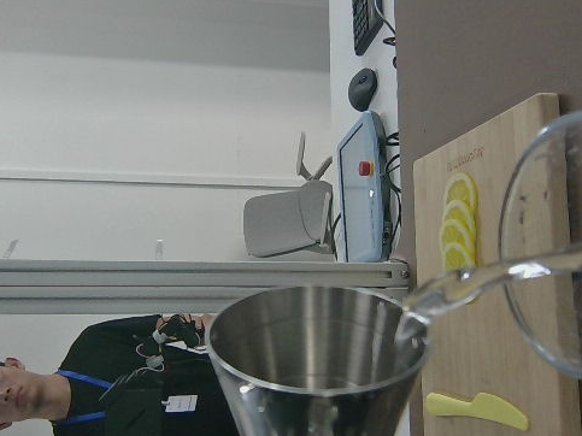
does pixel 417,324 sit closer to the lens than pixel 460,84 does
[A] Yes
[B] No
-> [A]
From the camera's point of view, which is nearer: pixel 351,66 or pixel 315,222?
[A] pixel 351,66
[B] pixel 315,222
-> [A]
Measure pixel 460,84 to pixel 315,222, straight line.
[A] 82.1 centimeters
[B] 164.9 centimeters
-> [B]
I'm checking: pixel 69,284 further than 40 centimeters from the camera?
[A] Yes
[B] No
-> [A]
